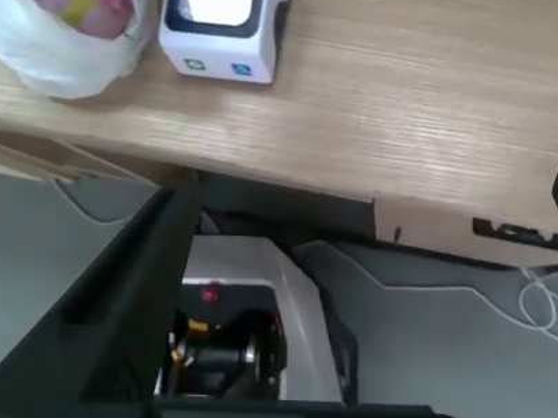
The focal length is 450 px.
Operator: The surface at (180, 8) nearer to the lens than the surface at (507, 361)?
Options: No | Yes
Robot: Yes
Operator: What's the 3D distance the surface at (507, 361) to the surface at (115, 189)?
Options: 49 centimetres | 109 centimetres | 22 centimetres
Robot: 109 centimetres
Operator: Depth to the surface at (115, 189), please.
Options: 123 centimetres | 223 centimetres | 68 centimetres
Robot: 123 centimetres
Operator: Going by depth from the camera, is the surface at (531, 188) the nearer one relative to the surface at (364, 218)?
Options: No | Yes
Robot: Yes
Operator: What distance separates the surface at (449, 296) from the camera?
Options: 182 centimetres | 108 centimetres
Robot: 108 centimetres
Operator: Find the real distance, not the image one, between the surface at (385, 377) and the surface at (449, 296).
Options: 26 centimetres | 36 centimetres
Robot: 26 centimetres
